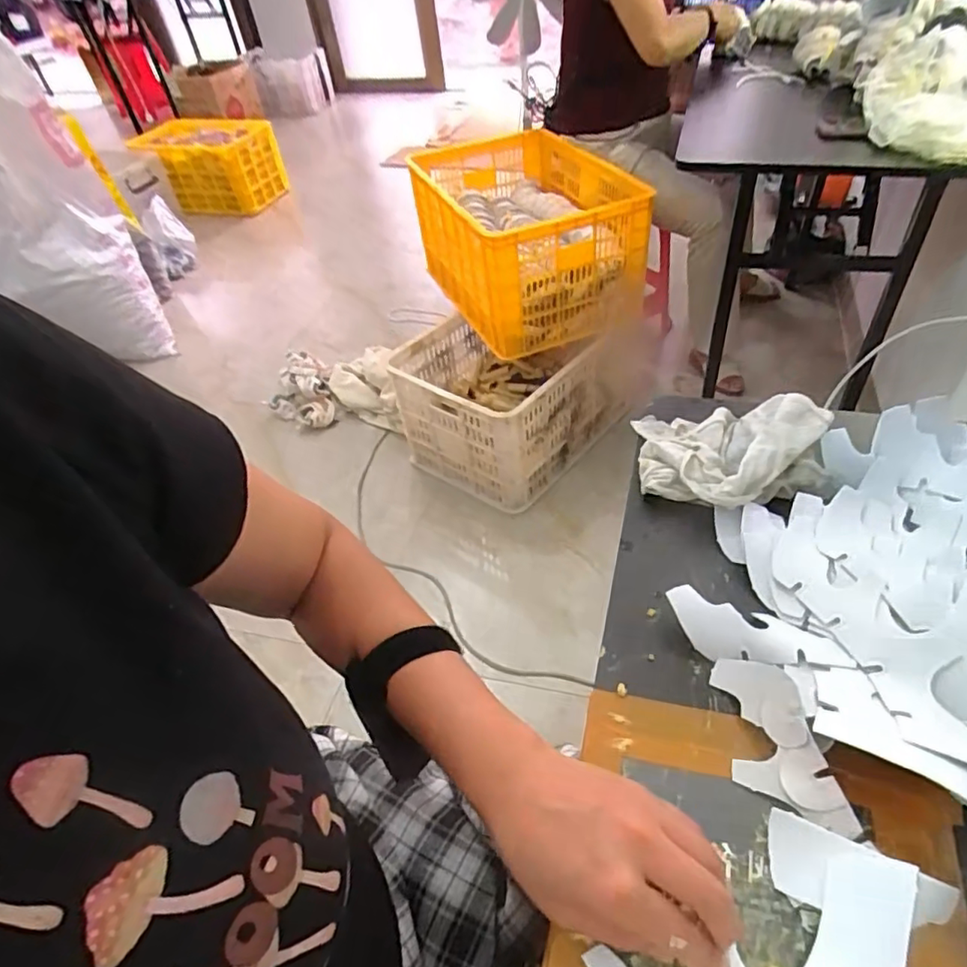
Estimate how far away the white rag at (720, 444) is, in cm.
51.0
